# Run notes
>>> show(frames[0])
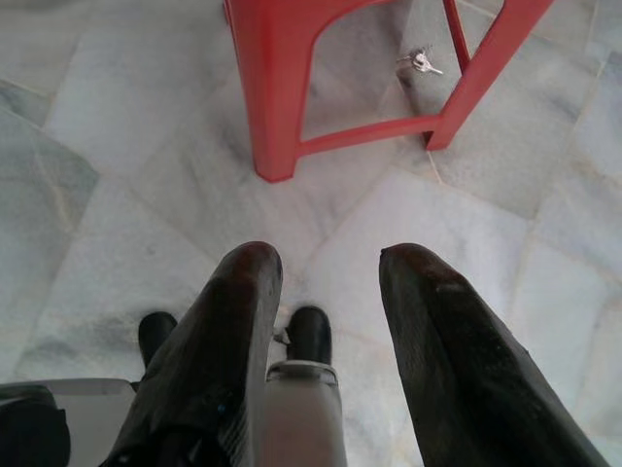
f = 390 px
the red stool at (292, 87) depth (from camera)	14.0 inches
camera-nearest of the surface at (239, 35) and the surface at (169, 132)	The surface at (239, 35)
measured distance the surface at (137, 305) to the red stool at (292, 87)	18.1 inches
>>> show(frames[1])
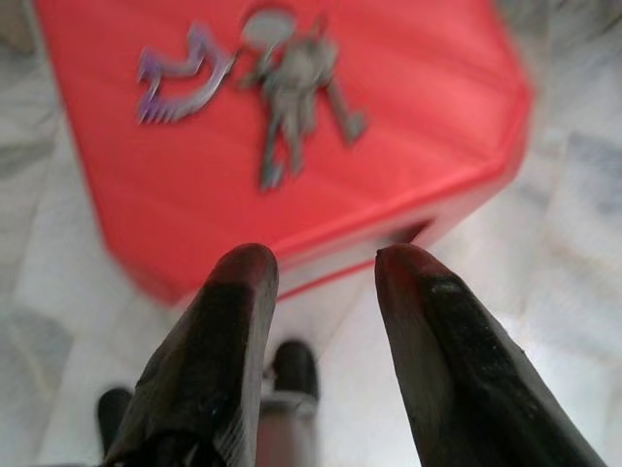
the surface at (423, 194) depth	8.4 inches
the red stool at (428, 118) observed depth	8.7 inches
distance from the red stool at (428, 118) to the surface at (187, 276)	6.3 inches
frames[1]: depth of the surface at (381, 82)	8.8 inches
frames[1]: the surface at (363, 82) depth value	8.8 inches
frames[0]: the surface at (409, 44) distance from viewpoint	26.6 inches
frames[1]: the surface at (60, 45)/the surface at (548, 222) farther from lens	The surface at (548, 222)
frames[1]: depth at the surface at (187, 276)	8.3 inches
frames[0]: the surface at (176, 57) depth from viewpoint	26.2 inches
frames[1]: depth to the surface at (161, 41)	9.0 inches
